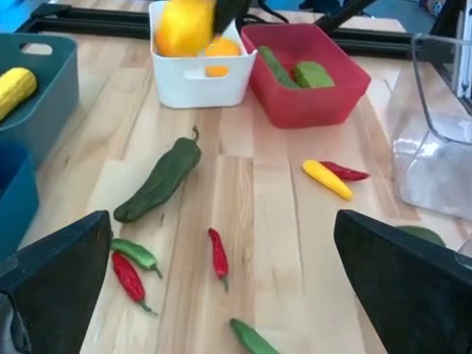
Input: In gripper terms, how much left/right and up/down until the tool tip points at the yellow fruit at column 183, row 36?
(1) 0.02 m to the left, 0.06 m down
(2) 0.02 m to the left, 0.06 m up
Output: (2)
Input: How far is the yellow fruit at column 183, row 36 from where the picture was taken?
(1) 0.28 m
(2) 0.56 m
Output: (1)
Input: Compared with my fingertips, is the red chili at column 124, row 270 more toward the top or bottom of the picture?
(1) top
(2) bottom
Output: (2)
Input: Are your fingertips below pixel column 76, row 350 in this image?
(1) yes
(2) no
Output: (2)
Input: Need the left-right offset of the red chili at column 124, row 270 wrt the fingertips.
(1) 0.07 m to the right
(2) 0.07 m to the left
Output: (2)
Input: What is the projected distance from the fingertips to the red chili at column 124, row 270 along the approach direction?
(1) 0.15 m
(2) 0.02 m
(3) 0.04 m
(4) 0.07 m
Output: (1)
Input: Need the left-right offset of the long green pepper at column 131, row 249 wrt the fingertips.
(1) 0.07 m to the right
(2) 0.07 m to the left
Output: (2)
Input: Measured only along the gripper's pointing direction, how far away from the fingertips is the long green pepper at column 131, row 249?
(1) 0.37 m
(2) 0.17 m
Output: (2)
